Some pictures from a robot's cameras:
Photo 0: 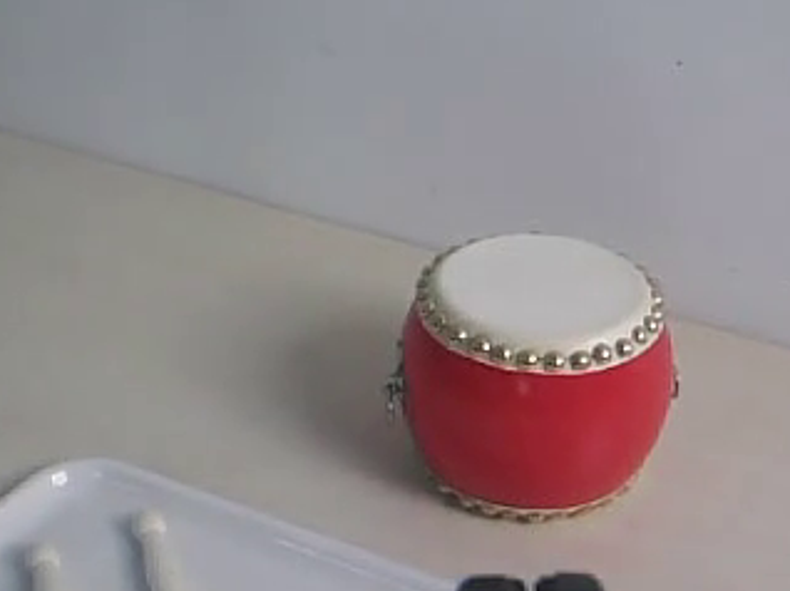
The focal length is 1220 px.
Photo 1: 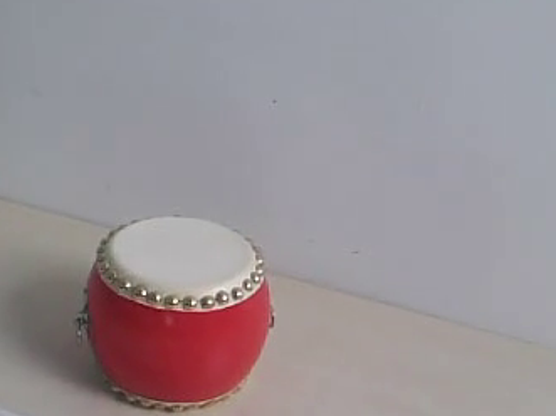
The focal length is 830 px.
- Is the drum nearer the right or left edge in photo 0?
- Right
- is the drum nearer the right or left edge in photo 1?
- Left
